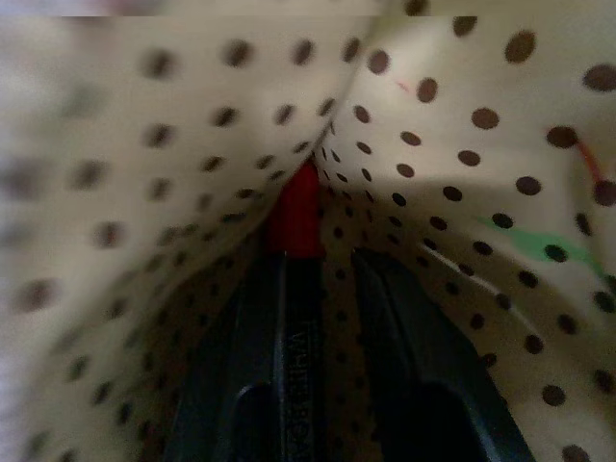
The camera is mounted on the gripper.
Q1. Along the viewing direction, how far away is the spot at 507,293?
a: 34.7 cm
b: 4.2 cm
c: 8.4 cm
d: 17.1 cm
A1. c

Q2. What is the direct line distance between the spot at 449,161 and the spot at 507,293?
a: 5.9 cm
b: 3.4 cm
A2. b

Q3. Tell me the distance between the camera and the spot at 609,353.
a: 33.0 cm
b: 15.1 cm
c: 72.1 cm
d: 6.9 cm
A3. d

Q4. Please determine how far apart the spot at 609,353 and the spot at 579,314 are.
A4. 0.8 cm

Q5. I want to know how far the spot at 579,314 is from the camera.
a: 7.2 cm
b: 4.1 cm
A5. a

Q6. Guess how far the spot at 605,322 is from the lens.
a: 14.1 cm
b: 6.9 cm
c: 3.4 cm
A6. b

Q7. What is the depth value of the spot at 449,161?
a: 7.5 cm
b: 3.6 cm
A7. a

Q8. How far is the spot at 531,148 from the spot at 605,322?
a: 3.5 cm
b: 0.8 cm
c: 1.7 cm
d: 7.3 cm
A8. a

